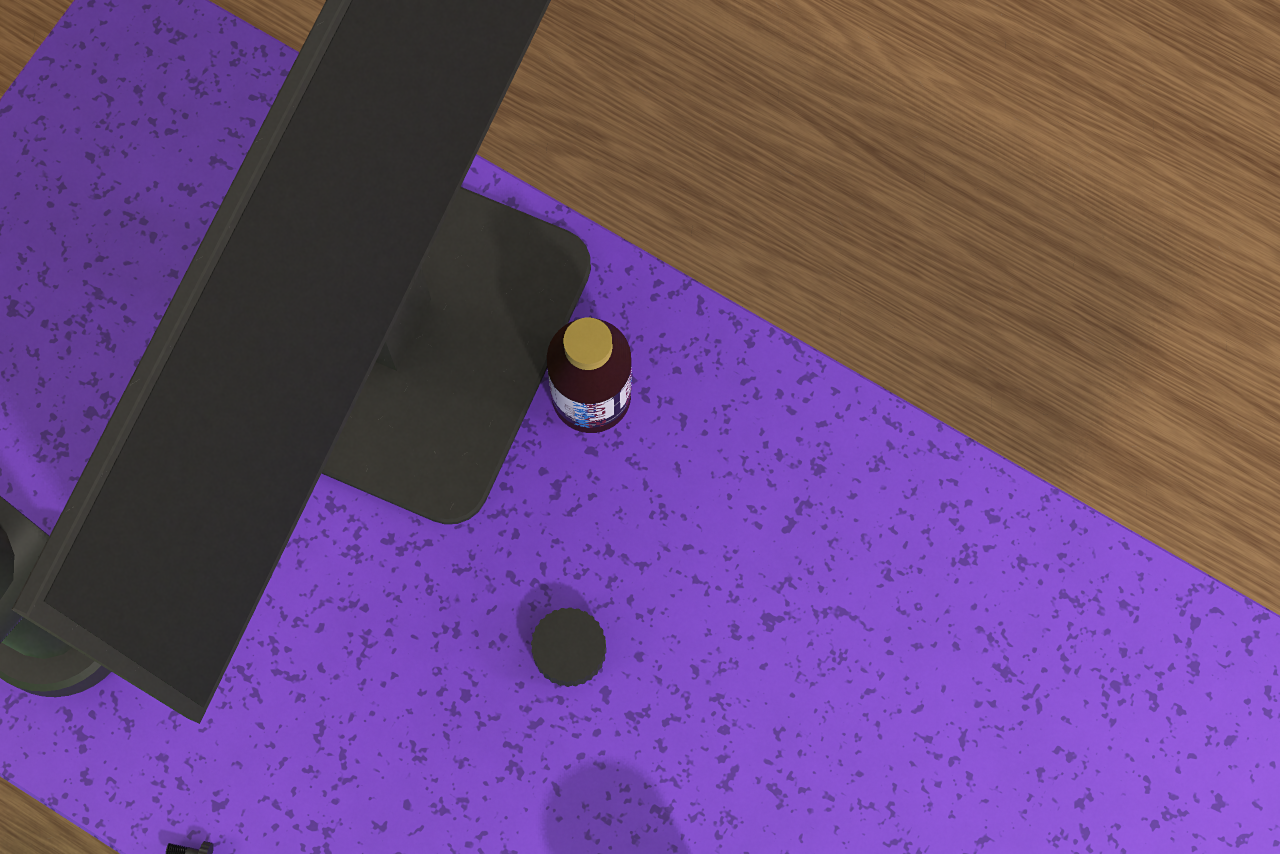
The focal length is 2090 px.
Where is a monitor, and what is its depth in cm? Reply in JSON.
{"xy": [312, 342], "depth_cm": 112.9}
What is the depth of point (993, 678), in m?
1.354
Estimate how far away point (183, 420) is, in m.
0.970
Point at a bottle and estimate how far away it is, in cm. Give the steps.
Pixel: (589, 374)
Opposite edges: (548, 375), (630, 375)
Apparent span = 630 - 548 = 82 px
Real span ≈ 5.2 cm
Depth = focal length · real span / apparent span = 2090 · 5.2 / 82 = 132.5 cm
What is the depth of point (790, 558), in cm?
137.4
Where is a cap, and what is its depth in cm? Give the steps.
Pixel: (568, 647)
Opposite edges: (568, 608), (568, 686)
Apparent span = 686 - 608 = 78 px
Real span ≈ 5.0 cm
Depth = focal length · real span / apparent span = 2090 · 5.0 / 78 = 134.0 cm
